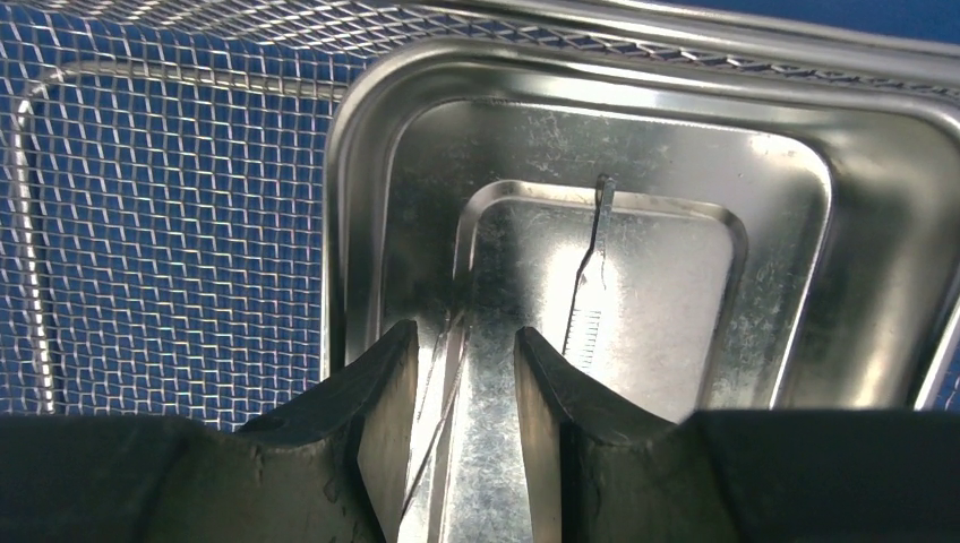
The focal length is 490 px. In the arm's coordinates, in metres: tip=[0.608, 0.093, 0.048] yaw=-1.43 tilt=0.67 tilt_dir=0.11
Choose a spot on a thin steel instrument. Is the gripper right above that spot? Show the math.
Thin steel instrument: at (456, 386)
Going straight down, the gripper lands at: (463, 322)
Offset right in the image ~ -0.002 m
Offset up in the image ~ -0.024 m
Image right, in the arm's axes = (cos(yaw), sin(yaw)) = (cos(-1.43), sin(-1.43)) = (0.140, -0.990)
Image up, in the arm's axes = (-sin(yaw), cos(yaw)) = (0.990, 0.140)
Move = offset right * image right + offset up * image up = -0.002 * (0.140, -0.990) + (-0.024) * (0.990, 0.140) = (-0.024, -0.001) m
Goal = tip + move = (0.608, 0.093) + (-0.024, -0.001) = (0.584, 0.092) m
Length of the move = sqrt((-0.024)**2 + (-0.001)**2) = 0.024 m
Lined up (within 0.02 m)? 0.024 >= 0.02, so no
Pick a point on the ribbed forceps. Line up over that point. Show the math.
Ribbed forceps: at (592, 284)
Going straight down, the gripper lands at: (463, 322)
Offset right in the image ~ 0.043 m
Offset up in the image ~ 0.013 m
Image right, in the arm's axes = (cos(yaw), sin(yaw)) = (cos(-1.43), sin(-1.43)) = (0.140, -0.990)
Image up, in the arm's axes = (-sin(yaw), cos(yaw)) = (0.990, 0.140)
Move = offset right * image right + offset up * image up = 0.043 * (0.140, -0.990) + 0.013 * (0.990, 0.140) = (0.019, -0.041) m
Goal = tip + move = (0.608, 0.093) + (0.019, -0.041) = (0.627, 0.052) m
Length of the move = sqrt(0.019**2 + (-0.041)**2) = 0.045 m
Lined up already (within 0.02 m)? 0.045 >= 0.02, so no
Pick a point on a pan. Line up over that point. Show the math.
Pan: at (793, 250)
Going straight down, the gripper lands at: (463, 322)
Offset right in the image ~ 0.110 m
Offset up in the image ~ 0.024 m
Image right, in the arm's axes = (cos(yaw), sin(yaw)) = (cos(-1.43), sin(-1.43)) = (0.140, -0.990)
Image up, in the arm's axes = (-sin(yaw), cos(yaw)) = (0.990, 0.140)
Move = offset right * image right + offset up * image up = 0.110 * (0.140, -0.990) + 0.024 * (0.990, 0.140) = (0.039, -0.106) m
Goal = tip + move = (0.608, 0.093) + (0.039, -0.106) = (0.647, -0.013) m
Length of the move = sqrt(0.039**2 + (-0.106)**2) = 0.113 m
Lined up already (within 0.02 m)? 0.113 >= 0.02, so no
